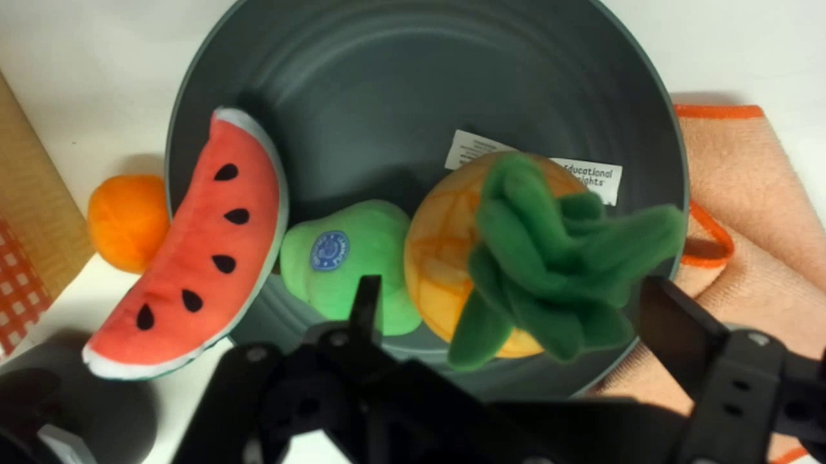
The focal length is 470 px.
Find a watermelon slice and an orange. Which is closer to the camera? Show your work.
Watermelon slice: pixel (206, 258), depth ≈ 21.7 cm
Orange: pixel (130, 223), depth ≈ 24.4 cm
Comparison: 21.7 < 24.4
Closer: watermelon slice
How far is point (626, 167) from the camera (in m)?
0.21
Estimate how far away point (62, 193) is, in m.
0.28
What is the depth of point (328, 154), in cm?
24.9
